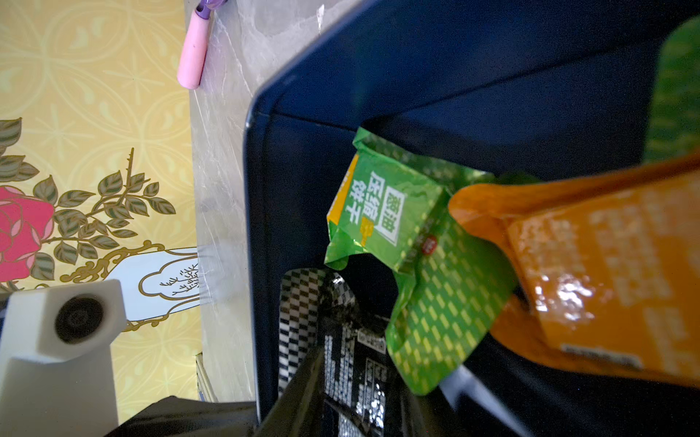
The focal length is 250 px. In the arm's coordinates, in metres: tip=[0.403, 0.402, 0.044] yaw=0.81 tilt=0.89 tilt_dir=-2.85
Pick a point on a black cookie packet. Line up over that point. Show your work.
Black cookie packet: at (352, 371)
Where the gripper would land: (357, 359)
Error right in the image ≈ 0.001 m
Error up in the image ≈ -0.001 m
Image right, in the arm's axes = (cos(yaw), sin(yaw)) = (cos(0.81), sin(0.81)) = (0.689, 0.724)
Image up, in the arm's axes = (-sin(yaw), cos(yaw)) = (-0.724, 0.689)
Move = error right · image right + error up · image up = 0.001 · (0.689, 0.724) + (-0.001) · (-0.724, 0.689) = (0.001, 0.000) m
Goal = tip + move = (0.403, 0.402) + (0.001, 0.000) = (0.404, 0.402) m
Distance to move = √(0.001² + 0.000²) = 0.001 m
Lined up to begin with (within 0.02 m)? 0.001 < 0.02, so yes
